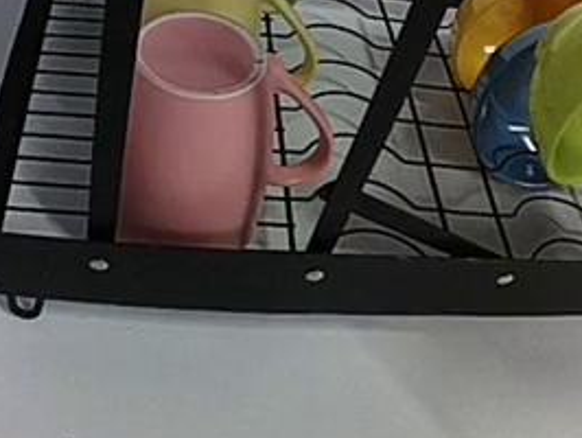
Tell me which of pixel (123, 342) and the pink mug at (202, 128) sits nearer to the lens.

pink mug at (202, 128)

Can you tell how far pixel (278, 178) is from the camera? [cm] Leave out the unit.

38.1

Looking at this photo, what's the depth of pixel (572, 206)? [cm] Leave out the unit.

46.2

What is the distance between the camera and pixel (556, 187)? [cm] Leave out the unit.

46.7

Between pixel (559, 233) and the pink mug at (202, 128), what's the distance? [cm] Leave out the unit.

25.6

